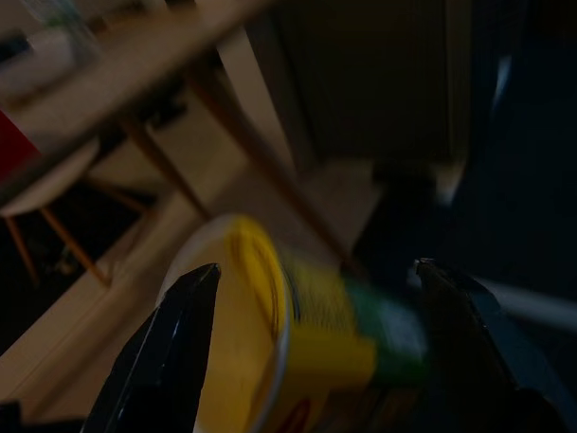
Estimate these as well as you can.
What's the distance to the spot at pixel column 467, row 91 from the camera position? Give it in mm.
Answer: That's 895 millimeters.
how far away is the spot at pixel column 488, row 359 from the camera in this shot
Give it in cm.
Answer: Looks like 7.3 centimeters.
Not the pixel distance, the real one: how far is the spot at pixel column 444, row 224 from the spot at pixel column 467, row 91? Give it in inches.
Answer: About 12.5 inches.
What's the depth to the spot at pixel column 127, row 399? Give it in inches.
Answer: About 2.6 inches from the camera.
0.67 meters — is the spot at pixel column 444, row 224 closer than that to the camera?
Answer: no
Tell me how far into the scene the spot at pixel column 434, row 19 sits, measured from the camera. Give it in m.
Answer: That's 0.833 meters.
